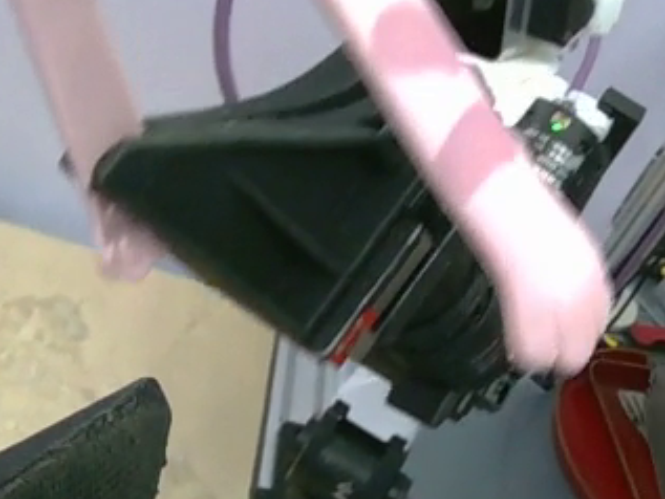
From where the picture was taken, pixel 105,122 is about 21 cm away.
From where the picture was taken, pixel 594,210 is about 90 cm away.
From where the picture was taken, pixel 571,172 is about 36 cm away.
From where the picture was taken, pixel 110,493 is about 13 cm away.
From where the picture was taken, pixel 189,466 is about 76 cm away.
